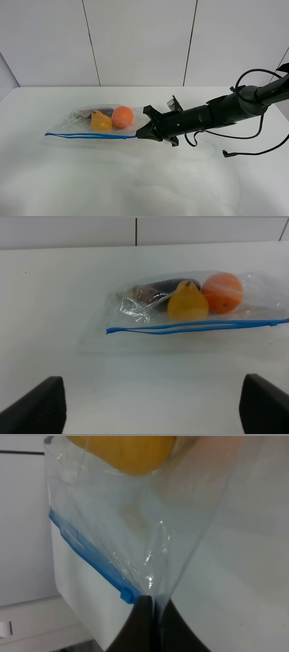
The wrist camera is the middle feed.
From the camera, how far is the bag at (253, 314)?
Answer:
54.9 centimetres
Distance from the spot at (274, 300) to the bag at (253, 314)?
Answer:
7.1 centimetres
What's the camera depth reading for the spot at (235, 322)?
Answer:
51.6 centimetres
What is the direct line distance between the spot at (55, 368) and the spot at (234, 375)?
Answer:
29.6 centimetres
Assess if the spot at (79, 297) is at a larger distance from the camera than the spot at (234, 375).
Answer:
yes
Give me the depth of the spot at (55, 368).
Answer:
45.3 centimetres
